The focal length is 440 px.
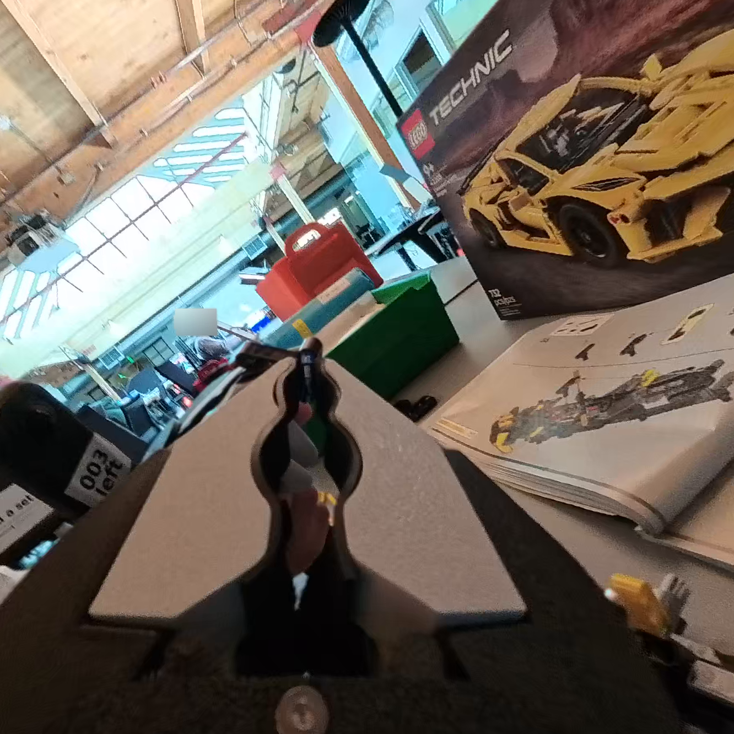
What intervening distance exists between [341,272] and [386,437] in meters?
1.46

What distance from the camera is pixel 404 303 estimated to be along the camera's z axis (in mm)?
577

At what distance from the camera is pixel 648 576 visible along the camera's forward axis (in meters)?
0.20

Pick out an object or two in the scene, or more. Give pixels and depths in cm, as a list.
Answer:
- instruction booklet (641, 408): 28.0 cm
- green bin (400, 334): 58.1 cm
- partly built yellow-and-grey assembly (641, 605): 13.1 cm

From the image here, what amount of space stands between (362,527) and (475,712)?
3.2 centimetres

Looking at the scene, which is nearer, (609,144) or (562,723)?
(562,723)

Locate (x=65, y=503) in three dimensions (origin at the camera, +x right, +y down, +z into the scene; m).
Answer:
(-0.161, 0.073, 0.210)

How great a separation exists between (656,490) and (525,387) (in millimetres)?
194

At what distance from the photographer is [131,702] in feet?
0.14

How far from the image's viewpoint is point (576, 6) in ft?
1.08

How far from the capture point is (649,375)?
1.000 ft

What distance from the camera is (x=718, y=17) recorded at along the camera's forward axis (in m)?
0.28

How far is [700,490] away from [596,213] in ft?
0.85

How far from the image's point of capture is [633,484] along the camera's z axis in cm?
22.5

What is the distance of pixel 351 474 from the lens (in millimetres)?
90

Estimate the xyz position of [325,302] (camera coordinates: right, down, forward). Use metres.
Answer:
(-0.136, -0.180, 1.316)
